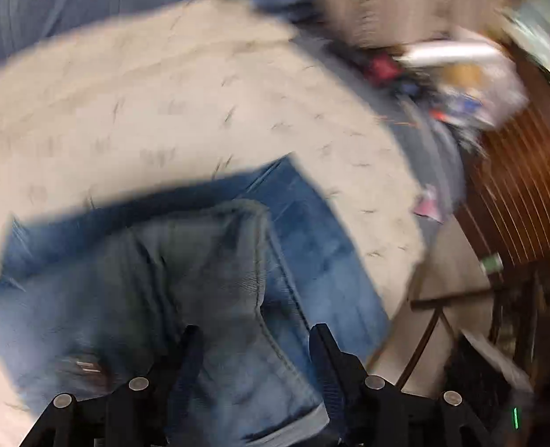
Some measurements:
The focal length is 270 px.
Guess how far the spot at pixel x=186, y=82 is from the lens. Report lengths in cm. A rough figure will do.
I'd estimate 24 centimeters.
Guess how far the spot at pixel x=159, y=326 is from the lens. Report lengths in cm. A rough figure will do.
I'd estimate 13 centimeters.
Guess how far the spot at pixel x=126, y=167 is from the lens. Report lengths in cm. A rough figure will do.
I'd estimate 18 centimeters.
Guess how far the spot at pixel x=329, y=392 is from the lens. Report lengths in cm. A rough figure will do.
I'd estimate 8 centimeters.
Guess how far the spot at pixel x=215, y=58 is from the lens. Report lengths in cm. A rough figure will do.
I'd estimate 27 centimeters.
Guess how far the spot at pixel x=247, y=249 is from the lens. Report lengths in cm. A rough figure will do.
I'd estimate 16 centimeters.
